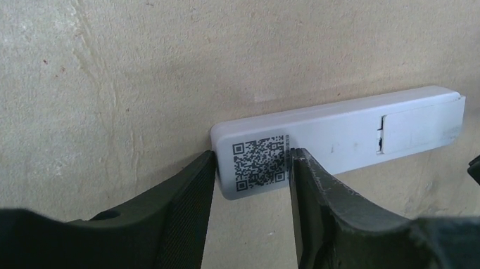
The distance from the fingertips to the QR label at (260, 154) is 0.5 centimetres.
